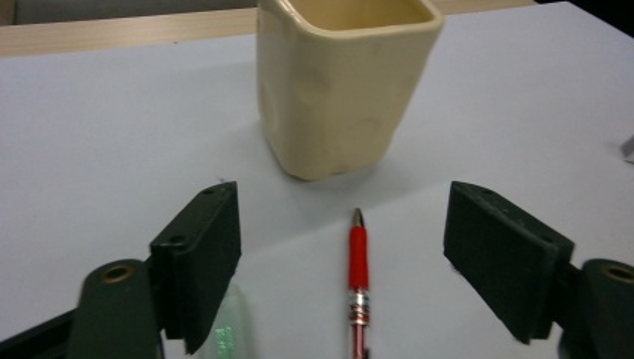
distance from the cup near (343, 83) to the red pen near (358, 275) is roughly 0.106 m
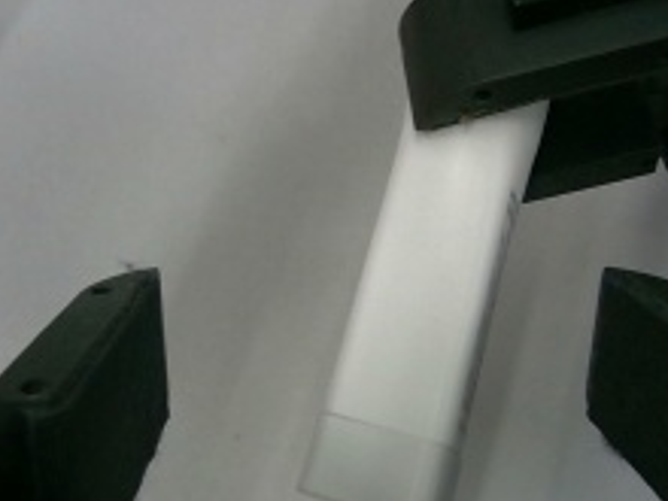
distance from the point at (168, 314) to the point at (472, 198) is roughly 0.116 m
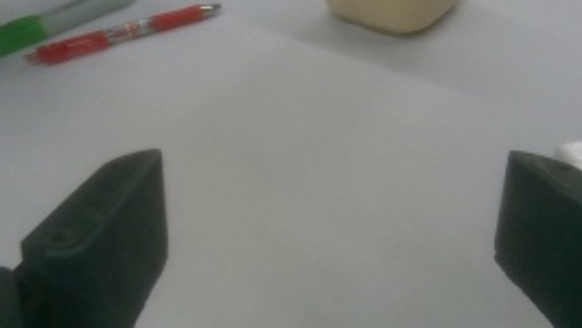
distance from the highlighter near (55, 18) to the pen near (121, 33) is roughly 0.068 m
